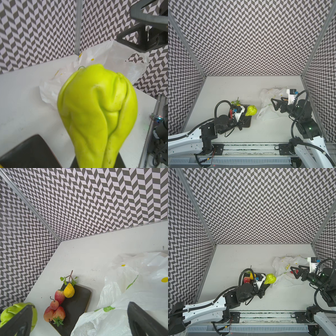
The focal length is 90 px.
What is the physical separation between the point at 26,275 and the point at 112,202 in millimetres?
759

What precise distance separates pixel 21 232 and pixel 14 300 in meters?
0.48

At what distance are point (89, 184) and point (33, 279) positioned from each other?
747mm

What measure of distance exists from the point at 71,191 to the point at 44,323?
2.159ft

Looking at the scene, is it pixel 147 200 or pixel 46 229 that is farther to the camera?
pixel 46 229

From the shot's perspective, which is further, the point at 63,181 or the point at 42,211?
the point at 42,211

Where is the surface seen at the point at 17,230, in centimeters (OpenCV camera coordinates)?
(-49.8, -15.4, 64.3)

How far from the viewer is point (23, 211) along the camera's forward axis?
0.68 m

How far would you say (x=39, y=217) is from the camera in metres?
0.77

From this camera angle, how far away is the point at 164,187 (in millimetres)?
419

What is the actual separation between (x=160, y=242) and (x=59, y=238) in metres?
0.74

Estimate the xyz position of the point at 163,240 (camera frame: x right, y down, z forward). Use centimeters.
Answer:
(30.9, -4.4, 42.1)

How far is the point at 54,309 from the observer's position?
391 mm

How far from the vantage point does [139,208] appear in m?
0.50

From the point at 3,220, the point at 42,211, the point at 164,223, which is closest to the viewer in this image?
the point at 164,223

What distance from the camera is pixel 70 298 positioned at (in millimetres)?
430

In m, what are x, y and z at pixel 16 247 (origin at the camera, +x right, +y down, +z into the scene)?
(-0.506, -0.033, 0.637)

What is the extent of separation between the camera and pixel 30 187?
1.938 feet

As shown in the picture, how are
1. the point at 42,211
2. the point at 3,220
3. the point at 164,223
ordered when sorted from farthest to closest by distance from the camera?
the point at 42,211 → the point at 3,220 → the point at 164,223

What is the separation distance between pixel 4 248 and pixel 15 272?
0.587ft

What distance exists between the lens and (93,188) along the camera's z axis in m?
0.49

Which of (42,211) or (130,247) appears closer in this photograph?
(130,247)

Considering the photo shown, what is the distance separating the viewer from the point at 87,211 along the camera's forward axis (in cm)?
59.7
